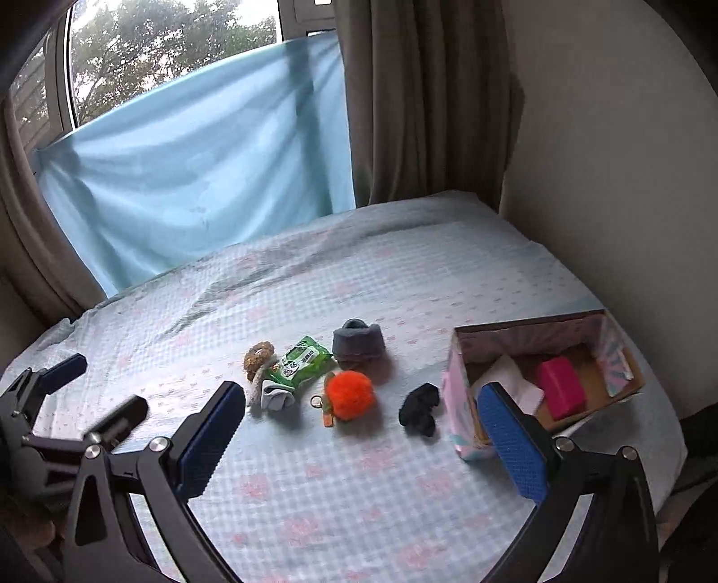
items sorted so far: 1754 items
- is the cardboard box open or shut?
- the box is open at the top.
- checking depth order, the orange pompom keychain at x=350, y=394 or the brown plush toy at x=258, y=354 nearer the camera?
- the orange pompom keychain
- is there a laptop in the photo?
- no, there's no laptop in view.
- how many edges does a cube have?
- twelve edges
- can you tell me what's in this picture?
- a robot's grippers reach over a pale checked and floral cloth with a few small items and a box on it, next to a curtained window.
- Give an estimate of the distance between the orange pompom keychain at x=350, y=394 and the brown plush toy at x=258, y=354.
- 0.182 m
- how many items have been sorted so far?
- 1754 items have been sorted so far.
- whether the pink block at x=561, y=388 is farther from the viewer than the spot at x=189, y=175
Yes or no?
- no
